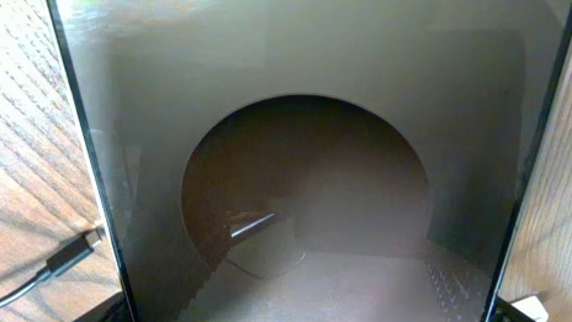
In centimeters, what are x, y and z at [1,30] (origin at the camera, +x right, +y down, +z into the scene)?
(-9.6, -4.4, 14.1)

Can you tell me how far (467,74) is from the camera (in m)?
0.068

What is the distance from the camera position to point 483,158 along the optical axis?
0.238ft

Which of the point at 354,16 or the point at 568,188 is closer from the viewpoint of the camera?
the point at 354,16

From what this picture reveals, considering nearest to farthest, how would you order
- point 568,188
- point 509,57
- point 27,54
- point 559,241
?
point 509,57
point 27,54
point 568,188
point 559,241

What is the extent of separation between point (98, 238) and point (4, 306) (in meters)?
0.081

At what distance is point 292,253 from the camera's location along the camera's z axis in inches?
3.23

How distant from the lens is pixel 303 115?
0.073 metres

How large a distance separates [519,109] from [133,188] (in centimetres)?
7.3

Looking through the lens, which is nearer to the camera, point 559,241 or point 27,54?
point 27,54

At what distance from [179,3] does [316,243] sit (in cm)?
5.0

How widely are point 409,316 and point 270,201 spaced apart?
4.1cm

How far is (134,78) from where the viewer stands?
0.072m

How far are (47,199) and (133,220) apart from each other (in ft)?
0.473

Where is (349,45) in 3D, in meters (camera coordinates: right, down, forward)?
(0.011, -0.020, 0.068)

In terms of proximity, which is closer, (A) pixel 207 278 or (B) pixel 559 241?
(A) pixel 207 278

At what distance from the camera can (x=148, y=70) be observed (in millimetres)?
72

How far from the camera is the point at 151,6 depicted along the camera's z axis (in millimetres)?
67

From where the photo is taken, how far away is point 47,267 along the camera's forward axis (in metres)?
0.231

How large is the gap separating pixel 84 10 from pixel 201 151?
0.098ft

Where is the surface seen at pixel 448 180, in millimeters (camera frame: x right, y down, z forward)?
(31, 4, 75)

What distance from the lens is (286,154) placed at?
7.5cm

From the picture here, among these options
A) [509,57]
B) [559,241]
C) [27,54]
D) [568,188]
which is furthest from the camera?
[559,241]
